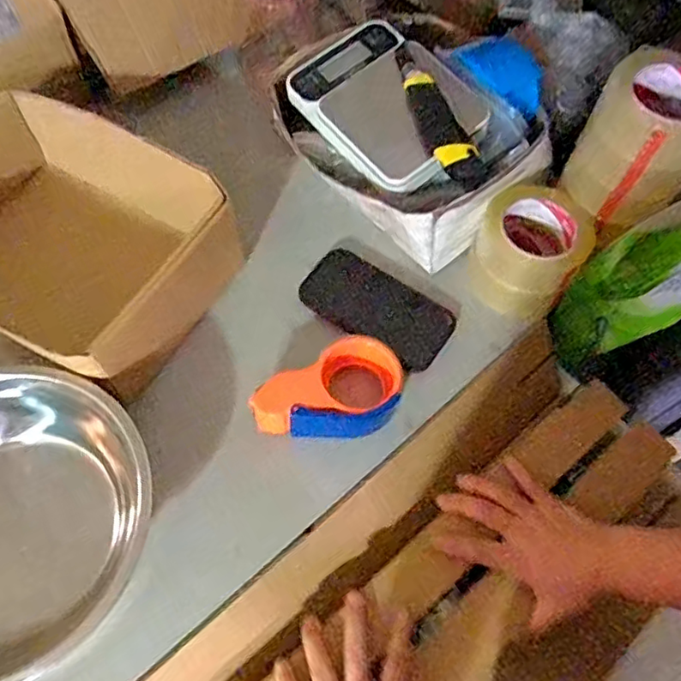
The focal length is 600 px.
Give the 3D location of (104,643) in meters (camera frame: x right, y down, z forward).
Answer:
(-0.198, 0.254, 0.500)

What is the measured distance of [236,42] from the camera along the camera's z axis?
0.79 m

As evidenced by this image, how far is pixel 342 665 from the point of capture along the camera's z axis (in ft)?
1.62

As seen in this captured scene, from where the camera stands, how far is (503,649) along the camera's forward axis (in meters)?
0.53

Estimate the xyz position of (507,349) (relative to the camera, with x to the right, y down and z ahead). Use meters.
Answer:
(0.178, 0.010, 0.635)

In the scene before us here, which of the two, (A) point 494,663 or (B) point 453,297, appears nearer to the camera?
(A) point 494,663

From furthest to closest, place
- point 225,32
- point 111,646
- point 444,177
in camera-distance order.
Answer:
1. point 225,32
2. point 444,177
3. point 111,646

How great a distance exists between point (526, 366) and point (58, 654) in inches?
20.16

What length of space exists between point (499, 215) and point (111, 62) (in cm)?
50.8

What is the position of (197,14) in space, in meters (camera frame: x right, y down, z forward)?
(-0.184, -0.420, 0.769)

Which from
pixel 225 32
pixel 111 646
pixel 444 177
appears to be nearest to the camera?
pixel 111 646

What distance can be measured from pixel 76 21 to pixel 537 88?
0.55 metres

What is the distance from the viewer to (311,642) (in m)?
0.51

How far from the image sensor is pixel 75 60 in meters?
0.72

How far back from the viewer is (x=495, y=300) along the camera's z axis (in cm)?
63.2

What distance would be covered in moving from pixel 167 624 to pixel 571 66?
2.710ft

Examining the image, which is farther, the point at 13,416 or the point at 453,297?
the point at 453,297

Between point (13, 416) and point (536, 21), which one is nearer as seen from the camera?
point (13, 416)

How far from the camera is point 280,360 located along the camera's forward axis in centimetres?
62.4

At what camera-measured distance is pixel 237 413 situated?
0.60 m

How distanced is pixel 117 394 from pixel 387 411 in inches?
9.96

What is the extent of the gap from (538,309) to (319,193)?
11.41 inches

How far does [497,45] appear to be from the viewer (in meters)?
0.67
